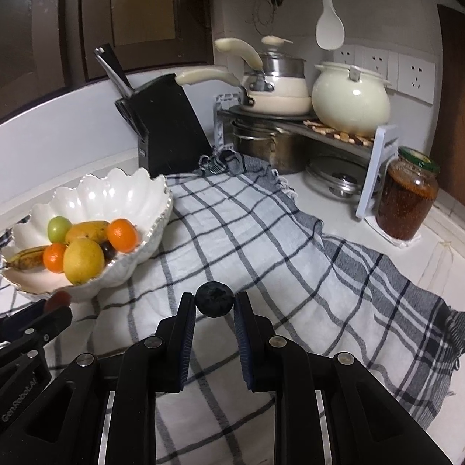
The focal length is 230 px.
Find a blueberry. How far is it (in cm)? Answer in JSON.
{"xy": [213, 297], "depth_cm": 11.6}
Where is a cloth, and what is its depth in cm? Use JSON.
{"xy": [330, 294], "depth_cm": 23.5}
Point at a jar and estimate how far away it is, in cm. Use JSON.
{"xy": [402, 216], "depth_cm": 27.1}
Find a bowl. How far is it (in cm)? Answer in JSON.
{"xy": [139, 199], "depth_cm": 37.3}
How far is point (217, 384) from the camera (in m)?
0.176
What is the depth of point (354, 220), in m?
0.349
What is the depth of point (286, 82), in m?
0.365
